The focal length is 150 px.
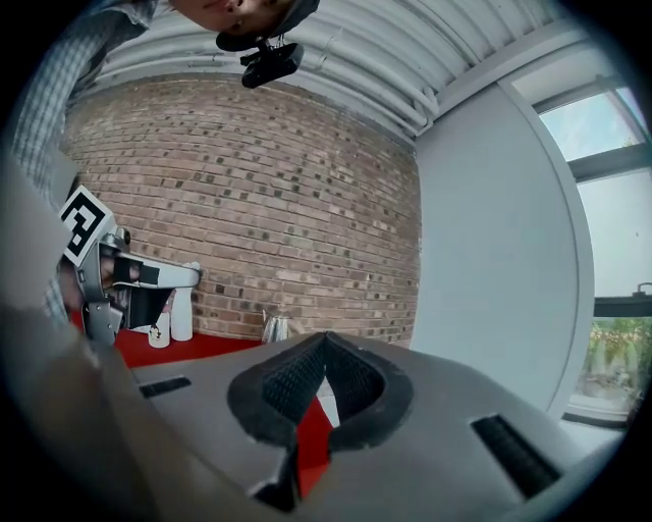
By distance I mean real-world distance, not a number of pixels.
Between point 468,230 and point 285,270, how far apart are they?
1.16 metres

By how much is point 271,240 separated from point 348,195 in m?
0.54

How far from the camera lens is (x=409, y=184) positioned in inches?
44.82

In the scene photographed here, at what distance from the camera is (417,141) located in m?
1.24

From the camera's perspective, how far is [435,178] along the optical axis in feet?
3.46

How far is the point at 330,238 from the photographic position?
0.84 m

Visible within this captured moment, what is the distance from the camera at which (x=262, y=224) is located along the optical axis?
2.328 feet

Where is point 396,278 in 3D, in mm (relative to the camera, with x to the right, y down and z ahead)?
(490, 133, 1011)

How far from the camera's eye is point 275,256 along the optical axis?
72.8 cm

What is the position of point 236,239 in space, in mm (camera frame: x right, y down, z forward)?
(-420, -97, 663)

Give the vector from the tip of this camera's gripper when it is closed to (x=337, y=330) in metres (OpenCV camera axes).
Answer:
(0.072, 0.351, 0.721)

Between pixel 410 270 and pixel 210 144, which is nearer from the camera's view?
pixel 210 144

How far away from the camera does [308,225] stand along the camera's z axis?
2.613ft

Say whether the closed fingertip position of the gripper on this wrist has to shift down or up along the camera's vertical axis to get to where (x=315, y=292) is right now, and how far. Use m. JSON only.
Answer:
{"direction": "down", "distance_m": 0.117}

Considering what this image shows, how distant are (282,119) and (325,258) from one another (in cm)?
93.0

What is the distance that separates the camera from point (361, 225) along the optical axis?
0.92 m

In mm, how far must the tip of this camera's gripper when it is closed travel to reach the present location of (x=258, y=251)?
678

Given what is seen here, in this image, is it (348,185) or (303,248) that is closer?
(303,248)

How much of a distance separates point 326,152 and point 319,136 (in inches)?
5.45

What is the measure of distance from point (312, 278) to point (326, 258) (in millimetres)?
134

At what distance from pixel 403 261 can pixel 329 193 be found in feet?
2.30

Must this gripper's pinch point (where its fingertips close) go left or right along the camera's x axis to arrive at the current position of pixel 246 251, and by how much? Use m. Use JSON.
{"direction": "left", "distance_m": 0.370}

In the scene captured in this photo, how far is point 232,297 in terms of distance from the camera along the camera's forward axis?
25.30 inches

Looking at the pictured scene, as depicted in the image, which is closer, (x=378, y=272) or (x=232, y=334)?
(x=232, y=334)

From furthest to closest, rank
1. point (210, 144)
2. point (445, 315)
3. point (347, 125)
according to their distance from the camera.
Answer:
1. point (347, 125)
2. point (445, 315)
3. point (210, 144)

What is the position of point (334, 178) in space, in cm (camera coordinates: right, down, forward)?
(5.1, -49.1, 87.2)

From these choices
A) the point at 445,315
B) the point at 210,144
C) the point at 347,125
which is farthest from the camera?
the point at 347,125
